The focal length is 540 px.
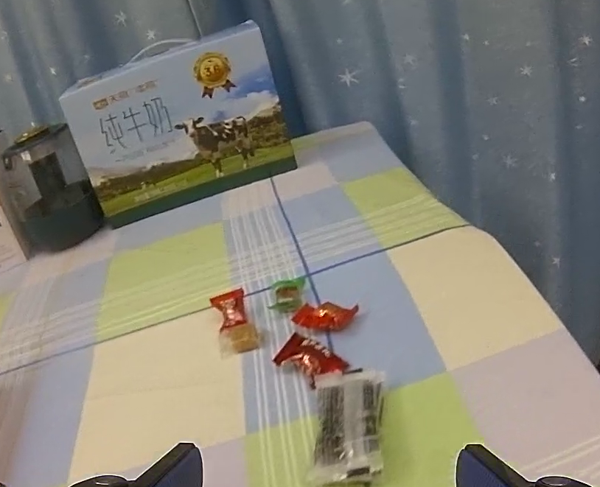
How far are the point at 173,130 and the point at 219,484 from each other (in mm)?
495

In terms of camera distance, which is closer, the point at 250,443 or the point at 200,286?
the point at 250,443

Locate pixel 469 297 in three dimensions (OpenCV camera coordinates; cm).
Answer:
(13.8, 4.2, 43.5)

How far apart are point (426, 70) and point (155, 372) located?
64.4 centimetres

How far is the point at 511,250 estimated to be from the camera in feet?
3.274

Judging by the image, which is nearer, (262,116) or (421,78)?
(262,116)

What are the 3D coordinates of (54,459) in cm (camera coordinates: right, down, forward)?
(-20.1, 16.7, 38.9)

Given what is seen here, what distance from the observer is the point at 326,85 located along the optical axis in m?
0.888

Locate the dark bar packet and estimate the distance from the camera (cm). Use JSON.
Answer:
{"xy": [350, 428], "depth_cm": 32.3}

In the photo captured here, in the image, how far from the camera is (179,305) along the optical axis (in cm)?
53.4

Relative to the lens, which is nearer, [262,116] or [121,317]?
[121,317]

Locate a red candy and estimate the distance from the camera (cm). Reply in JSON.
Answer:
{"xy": [230, 308], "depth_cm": 47.7}

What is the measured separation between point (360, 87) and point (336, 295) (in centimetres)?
51.7

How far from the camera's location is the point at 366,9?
824 millimetres

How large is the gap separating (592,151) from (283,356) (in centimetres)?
78.4

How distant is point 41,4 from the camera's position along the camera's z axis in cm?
86.5

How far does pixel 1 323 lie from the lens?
1.986 feet

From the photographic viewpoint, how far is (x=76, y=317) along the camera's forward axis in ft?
1.864

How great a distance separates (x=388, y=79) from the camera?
0.877 meters
